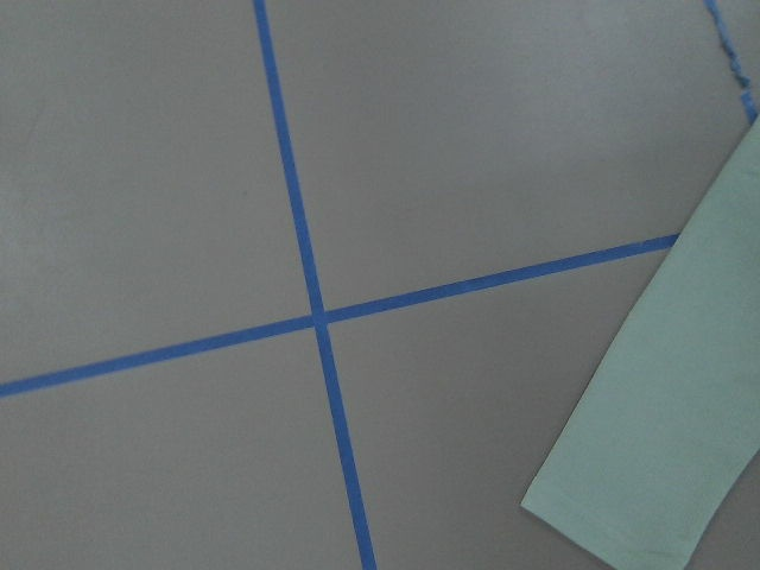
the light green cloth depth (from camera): 42.2 cm
